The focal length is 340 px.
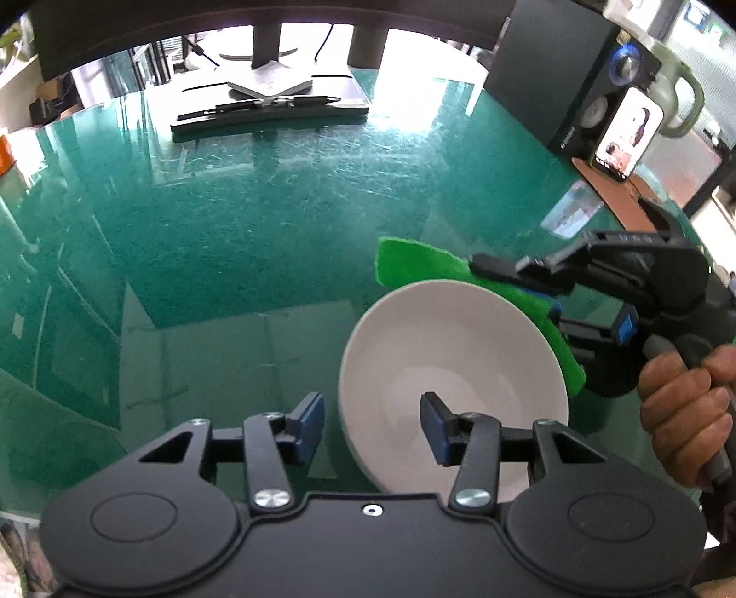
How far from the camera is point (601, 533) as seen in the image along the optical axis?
43 mm

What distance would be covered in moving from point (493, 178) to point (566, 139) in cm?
19.7

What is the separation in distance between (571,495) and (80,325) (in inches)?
10.37

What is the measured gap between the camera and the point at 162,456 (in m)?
0.073

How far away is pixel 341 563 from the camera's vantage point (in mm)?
45

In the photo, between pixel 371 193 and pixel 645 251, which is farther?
pixel 371 193

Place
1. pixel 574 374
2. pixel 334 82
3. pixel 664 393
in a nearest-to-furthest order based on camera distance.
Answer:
pixel 664 393
pixel 574 374
pixel 334 82

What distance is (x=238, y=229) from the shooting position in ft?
0.745

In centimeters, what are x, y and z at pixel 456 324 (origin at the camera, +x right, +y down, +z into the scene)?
(3.9, 0.3, 16.0)

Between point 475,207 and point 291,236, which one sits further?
point 475,207

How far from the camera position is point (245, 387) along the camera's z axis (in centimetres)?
17.7

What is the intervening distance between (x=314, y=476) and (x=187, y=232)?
0.186 m

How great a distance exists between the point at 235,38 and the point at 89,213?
26.44 inches

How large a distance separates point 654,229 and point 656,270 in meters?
0.388

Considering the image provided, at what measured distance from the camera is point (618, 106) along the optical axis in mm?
323

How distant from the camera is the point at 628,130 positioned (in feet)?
1.129

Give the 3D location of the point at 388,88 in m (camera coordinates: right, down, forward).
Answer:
(0.020, -0.314, 0.391)

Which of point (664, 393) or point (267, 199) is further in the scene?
point (267, 199)

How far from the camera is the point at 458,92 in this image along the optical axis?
442 mm

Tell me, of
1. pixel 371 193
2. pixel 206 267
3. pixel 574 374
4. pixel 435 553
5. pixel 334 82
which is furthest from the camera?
pixel 334 82

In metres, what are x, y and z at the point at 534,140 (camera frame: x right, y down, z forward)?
(0.235, -0.260, 0.412)

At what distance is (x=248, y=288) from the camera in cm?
20.7

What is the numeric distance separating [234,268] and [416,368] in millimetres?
135
